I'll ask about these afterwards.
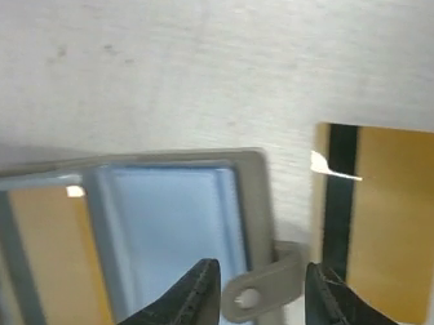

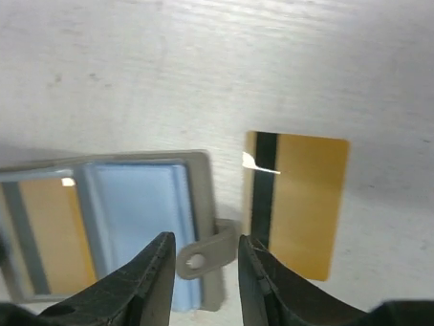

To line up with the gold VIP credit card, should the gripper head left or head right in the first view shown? right
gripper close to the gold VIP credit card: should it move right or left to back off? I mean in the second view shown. left
